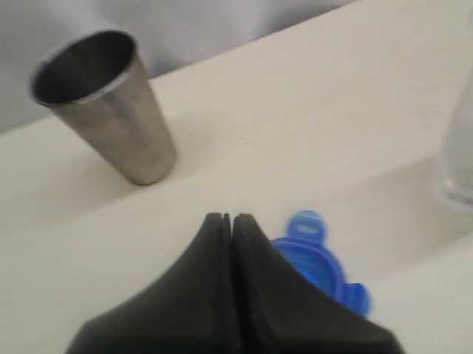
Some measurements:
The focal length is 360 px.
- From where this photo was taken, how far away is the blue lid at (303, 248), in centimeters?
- 30.4 cm
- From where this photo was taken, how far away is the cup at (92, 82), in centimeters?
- 34.3 cm
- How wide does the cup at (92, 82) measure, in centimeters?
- 7.7 cm
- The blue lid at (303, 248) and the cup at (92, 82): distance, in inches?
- 9.6 in
